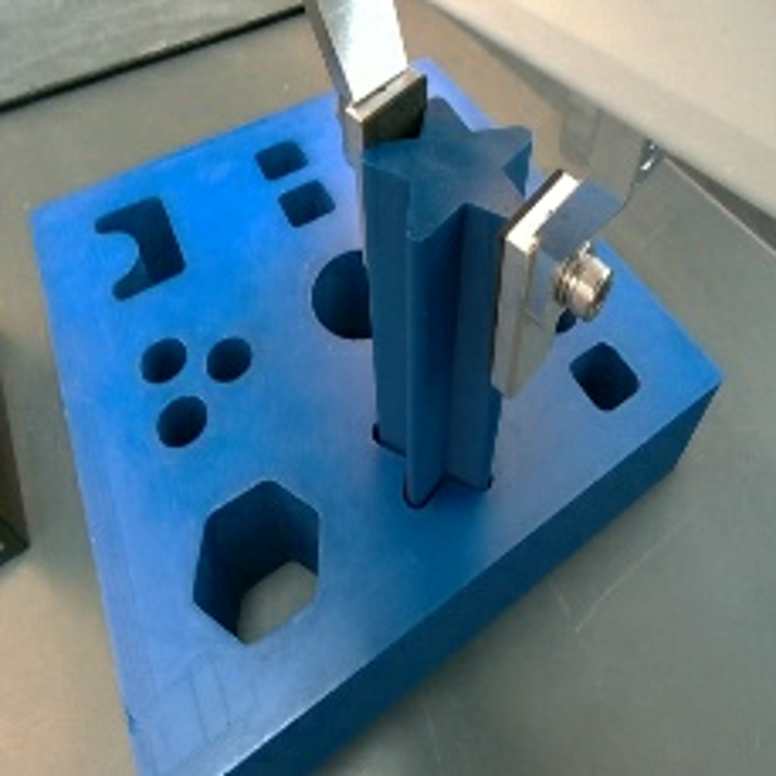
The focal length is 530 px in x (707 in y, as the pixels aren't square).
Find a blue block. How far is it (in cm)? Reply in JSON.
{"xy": [221, 432], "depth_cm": 19.4}
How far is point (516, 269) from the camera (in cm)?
11.1
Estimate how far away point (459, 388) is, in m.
0.151
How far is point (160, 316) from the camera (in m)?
0.221
